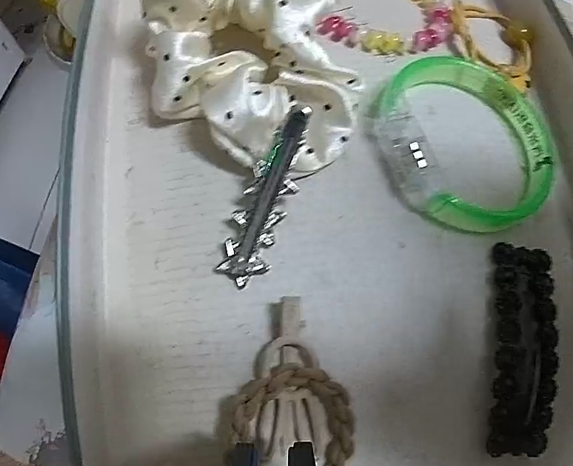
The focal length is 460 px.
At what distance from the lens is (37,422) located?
0.479 ft

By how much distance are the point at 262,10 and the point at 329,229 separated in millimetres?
86

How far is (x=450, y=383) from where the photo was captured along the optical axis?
0.150 metres

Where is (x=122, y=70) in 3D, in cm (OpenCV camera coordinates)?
(-7.1, -7.6, 18.8)

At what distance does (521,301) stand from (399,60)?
0.116 meters

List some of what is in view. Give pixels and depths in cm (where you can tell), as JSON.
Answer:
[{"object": "braided tan tie", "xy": [332, 419]}, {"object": "green bangle", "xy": [472, 152]}, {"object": "yellow hair tie", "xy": [494, 34]}, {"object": "pink-yellow bead bracelet", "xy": [369, 8]}, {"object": "silver clip", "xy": [261, 212], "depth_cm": 15.5}, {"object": "cream dotted scrunchie", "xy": [198, 56], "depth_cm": 16.0}]

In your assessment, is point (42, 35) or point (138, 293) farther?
point (42, 35)

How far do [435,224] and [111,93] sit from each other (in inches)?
5.67

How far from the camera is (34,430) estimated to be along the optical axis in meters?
0.145

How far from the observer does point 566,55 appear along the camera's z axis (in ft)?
0.579

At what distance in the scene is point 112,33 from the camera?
0.627 ft

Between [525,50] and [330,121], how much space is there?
12.1 cm

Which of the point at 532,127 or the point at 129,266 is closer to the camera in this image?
the point at 129,266

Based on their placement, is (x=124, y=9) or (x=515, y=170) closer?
(x=515, y=170)

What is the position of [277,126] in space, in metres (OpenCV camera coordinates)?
(-0.003, -0.038, 0.158)

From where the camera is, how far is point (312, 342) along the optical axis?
0.152 m

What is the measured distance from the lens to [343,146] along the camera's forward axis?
0.171 metres

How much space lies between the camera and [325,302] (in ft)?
0.513
